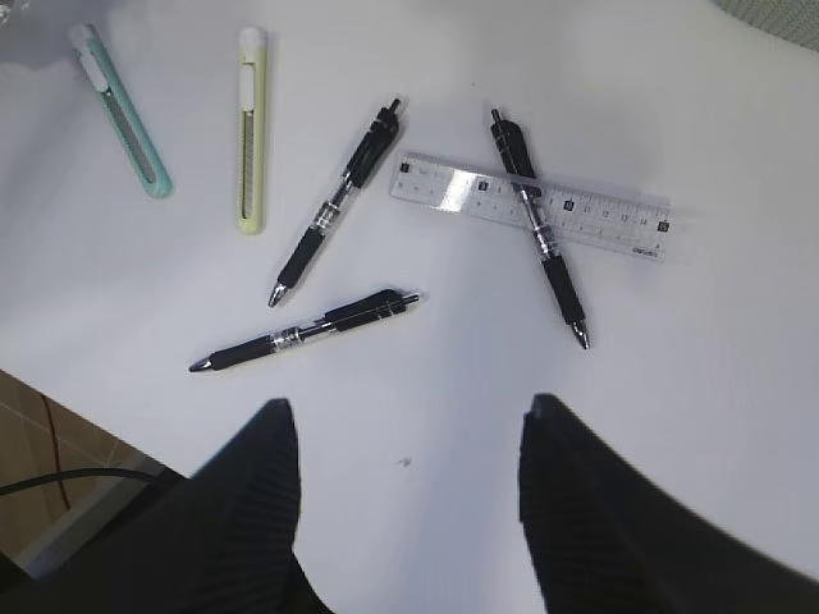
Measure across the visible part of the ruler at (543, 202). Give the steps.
Physical size ≈ 16.1 cm
Edge pixels: (395, 168), (669, 232)
Apparent size = √((669 - 395)² + (232 - 168)²) = 281 px
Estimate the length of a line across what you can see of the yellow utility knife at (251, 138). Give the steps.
Physical size ≈ 12.8 cm
Edge pixels: (250, 233), (253, 28)
Apparent size = √((253 - 250)² + (233 - 28)²) = 205 px
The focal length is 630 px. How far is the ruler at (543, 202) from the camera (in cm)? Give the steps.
Depth = focal length × physical size / apparent size = 630 × 16.1 / 281 = 36.1 cm
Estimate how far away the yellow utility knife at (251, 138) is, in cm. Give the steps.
Depth = focal length × physical size / apparent size = 630 × 12.8 / 205 = 39.3 cm
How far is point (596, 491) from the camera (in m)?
0.084
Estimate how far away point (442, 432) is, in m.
0.367
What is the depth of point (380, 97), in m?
0.388
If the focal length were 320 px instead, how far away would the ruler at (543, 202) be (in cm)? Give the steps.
Depth = focal length × physical size / apparent size = 320 × 16.1 / 281 = 18.3 cm
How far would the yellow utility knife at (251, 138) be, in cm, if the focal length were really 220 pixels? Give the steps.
Depth = focal length × physical size / apparent size = 220 × 12.8 / 205 = 13.7 cm
